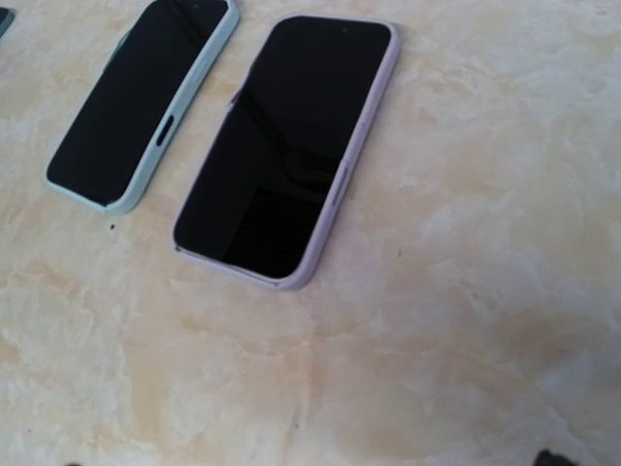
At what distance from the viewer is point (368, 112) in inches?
9.00

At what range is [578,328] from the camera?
0.180 m

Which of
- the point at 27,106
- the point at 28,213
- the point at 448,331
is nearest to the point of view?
the point at 448,331

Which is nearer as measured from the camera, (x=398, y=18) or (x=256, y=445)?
(x=256, y=445)

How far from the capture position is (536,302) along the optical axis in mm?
188

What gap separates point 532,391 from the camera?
0.177 m

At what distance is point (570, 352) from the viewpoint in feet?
0.582

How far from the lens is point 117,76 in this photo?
0.953ft

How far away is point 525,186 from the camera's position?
206 mm

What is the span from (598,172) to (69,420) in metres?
0.279

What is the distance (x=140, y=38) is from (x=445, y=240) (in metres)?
0.229

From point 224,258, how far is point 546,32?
0.199m

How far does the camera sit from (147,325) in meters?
0.235

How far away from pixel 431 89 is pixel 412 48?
0.098 ft

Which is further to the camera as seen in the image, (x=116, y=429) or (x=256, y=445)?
(x=116, y=429)

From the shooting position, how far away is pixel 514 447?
0.562 ft

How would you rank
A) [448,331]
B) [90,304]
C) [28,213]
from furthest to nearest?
[28,213] > [90,304] > [448,331]

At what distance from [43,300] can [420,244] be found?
0.208 meters

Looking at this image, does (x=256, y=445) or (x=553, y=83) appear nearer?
(x=256, y=445)

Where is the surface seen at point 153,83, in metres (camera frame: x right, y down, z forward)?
(-0.090, -0.089, 0.278)

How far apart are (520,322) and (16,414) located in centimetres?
25.7

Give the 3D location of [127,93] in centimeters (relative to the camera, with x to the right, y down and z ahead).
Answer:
(-10.7, -8.4, 28.2)

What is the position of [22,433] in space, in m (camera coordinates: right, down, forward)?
(-0.152, 0.107, 0.233)
